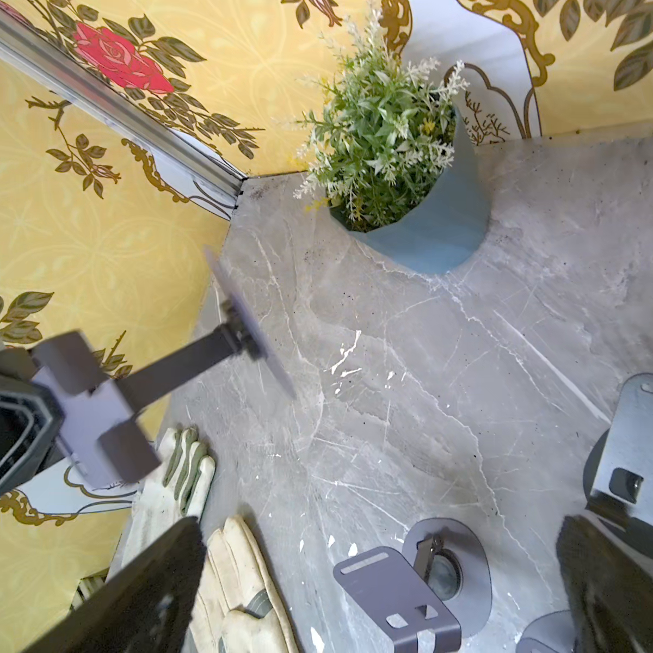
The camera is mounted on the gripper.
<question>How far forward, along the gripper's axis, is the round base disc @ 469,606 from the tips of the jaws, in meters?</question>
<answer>0.114 meters</answer>
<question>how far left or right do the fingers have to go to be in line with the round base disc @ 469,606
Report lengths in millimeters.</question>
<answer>right: 77 millimeters</answer>
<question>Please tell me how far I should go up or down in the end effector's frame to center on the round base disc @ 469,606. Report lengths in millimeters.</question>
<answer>down: 238 millimeters</answer>
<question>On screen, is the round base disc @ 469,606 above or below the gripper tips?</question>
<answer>below</answer>
